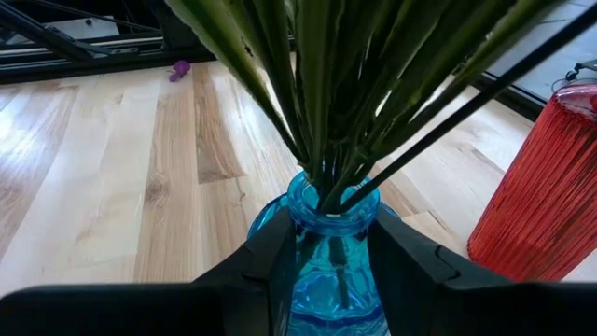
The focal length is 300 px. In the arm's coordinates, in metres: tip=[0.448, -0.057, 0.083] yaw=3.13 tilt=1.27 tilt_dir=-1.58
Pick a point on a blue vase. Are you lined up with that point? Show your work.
Blue vase: at (328, 252)
Spot straight below the gripper: (324, 335)
Gap right in the image ≈ -0.002 m
Gap up in the image ≈ -0.015 m (as if seen from straight overhead; perspective puts the point's pixel above the landing spot)
Image right, in the arm's axes = (cos(yaw), sin(yaw)) = (cos(3.13), sin(3.13)) = (-1.000, 0.012)
Image up, in the arm's axes = (-sin(yaw), cos(yaw)) = (-0.012, -1.000)
Move = gap right · image right + gap up · image up = -0.002 · (-1.000, 0.012) + (-0.015) · (-0.012, -1.000) = (0.002, 0.015) m
Target = tip + move = (0.448, -0.057) + (0.002, 0.015) = (0.450, -0.042) m
Distance to move = √(0.002² + 0.015²) = 0.015 m
Lined up (within 0.02 m)? 0.015 < 0.02, so yes
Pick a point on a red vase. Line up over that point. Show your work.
Red vase: at (541, 188)
Spot straight below the gripper: (324, 335)
Gap right in the image ≈ 0.106 m
Gap up in the image ≈ 0.036 m
Image right, in the arm's axes = (cos(yaw), sin(yaw)) = (cos(3.13), sin(3.13)) = (-1.000, 0.012)
Image up, in the arm's axes = (-sin(yaw), cos(yaw)) = (-0.012, -1.000)
Move = gap right · image right + gap up · image up = 0.106 · (-1.000, 0.012) + 0.036 · (-0.012, -1.000) = (-0.106, -0.035) m
Target = tip + move = (0.448, -0.057) + (-0.106, -0.035) = (0.342, -0.092) m
Distance to move = √((-0.106)² + (-0.035)²) = 0.112 m
Lined up before moving (within 0.02 m)? 0.112 ≥ 0.02, so no
